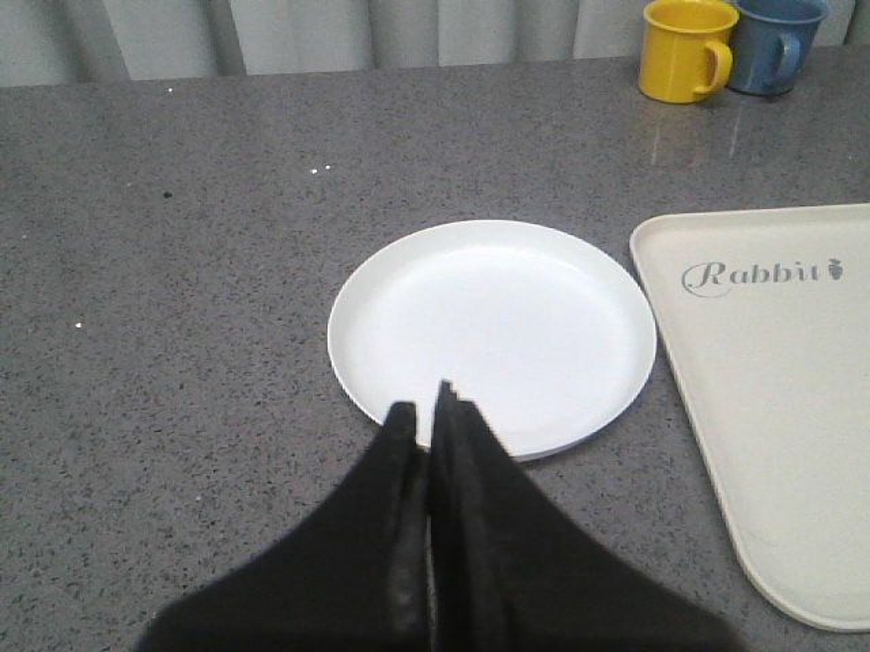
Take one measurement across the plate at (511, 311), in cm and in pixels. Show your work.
True span ≈ 18.2 cm
Edge pixels: (331, 316), (653, 357)
Apparent span = √((653 - 331)² + (357 - 316)²) = 325 px
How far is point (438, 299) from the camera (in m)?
0.423
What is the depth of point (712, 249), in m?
0.439
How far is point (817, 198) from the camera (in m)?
0.475
